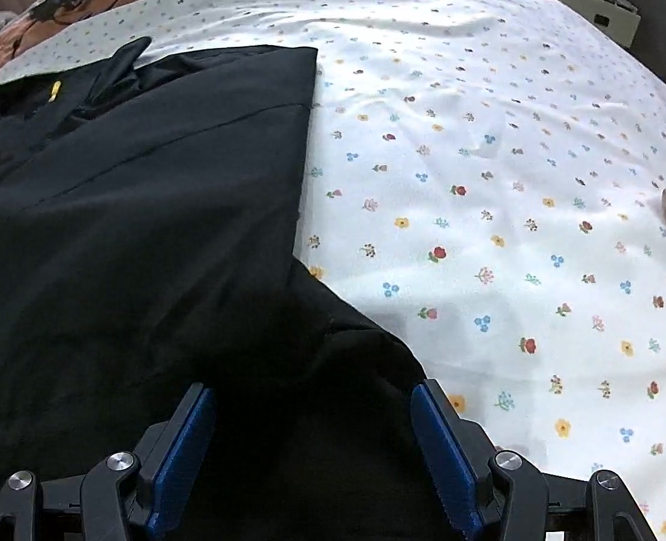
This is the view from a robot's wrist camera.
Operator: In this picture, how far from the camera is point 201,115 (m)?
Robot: 0.191 metres
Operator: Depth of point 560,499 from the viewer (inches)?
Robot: 2.4 inches
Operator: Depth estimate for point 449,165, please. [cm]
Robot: 18.5 centimetres
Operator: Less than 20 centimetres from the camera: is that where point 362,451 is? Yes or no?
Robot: yes
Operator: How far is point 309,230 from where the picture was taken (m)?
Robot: 0.169 metres
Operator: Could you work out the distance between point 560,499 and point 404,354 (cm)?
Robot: 7.0 centimetres
